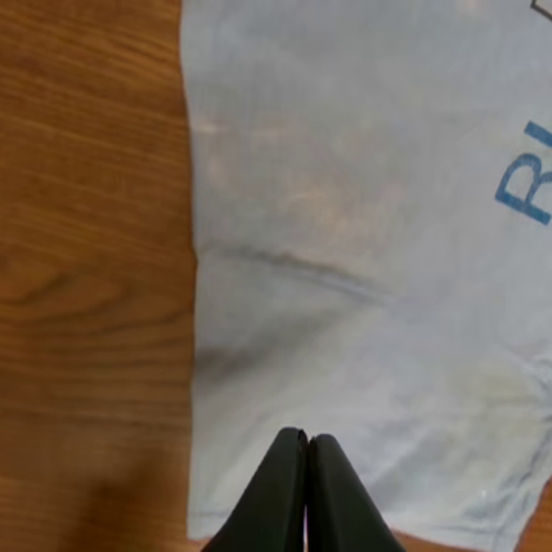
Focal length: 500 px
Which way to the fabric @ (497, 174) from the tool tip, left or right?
right
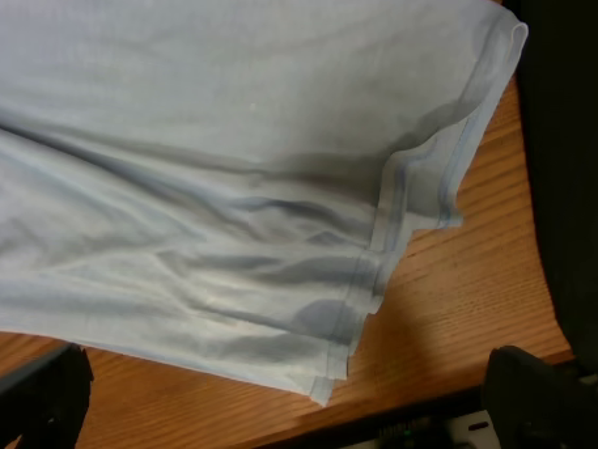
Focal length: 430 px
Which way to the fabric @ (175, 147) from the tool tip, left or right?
left
